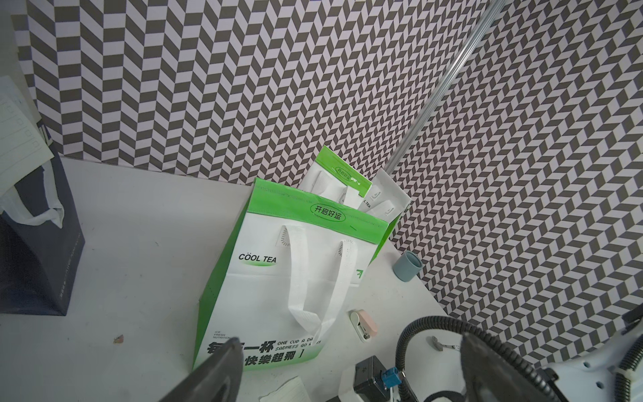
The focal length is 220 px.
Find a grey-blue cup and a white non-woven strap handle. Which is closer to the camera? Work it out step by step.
Grey-blue cup: at (407, 265), depth ~ 70.6 cm
White non-woven strap handle: at (315, 325), depth ~ 30.4 cm
Comparison: 30.4 < 70.6
Answer: white non-woven strap handle
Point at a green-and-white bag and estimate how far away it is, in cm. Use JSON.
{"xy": [302, 243], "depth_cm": 27.1}
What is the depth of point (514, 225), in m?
0.68
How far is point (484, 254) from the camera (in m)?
0.73
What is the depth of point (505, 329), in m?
0.69
